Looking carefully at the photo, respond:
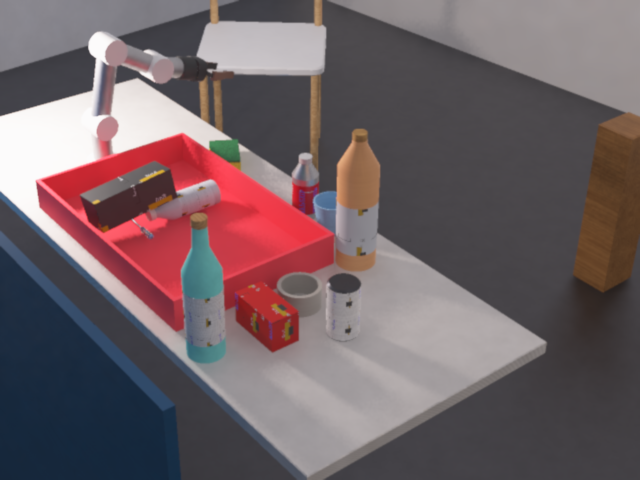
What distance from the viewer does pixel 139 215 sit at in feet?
7.69

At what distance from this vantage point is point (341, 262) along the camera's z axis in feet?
7.45

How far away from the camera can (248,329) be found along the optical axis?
2080 mm

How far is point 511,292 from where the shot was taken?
3268mm

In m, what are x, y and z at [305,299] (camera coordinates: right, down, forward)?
(-0.029, 0.118, 2.106)

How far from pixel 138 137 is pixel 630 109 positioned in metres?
2.35

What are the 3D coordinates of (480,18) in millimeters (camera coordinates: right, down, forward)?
(718, -991, 4738)

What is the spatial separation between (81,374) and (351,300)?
0.56 meters

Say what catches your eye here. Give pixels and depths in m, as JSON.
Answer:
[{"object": "can", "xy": [343, 307], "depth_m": 2.015}, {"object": "box", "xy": [267, 316], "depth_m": 2.009}]

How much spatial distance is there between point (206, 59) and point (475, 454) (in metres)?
1.68

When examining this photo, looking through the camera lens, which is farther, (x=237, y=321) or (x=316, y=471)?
(x=237, y=321)

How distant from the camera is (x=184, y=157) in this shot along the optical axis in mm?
2666

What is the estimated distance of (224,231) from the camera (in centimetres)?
239.2

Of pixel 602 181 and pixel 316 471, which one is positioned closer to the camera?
pixel 316 471

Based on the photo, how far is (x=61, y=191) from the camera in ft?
8.15

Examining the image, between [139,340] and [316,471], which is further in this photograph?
[139,340]

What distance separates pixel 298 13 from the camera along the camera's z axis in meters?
5.27

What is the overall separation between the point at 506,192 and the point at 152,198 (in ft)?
5.83
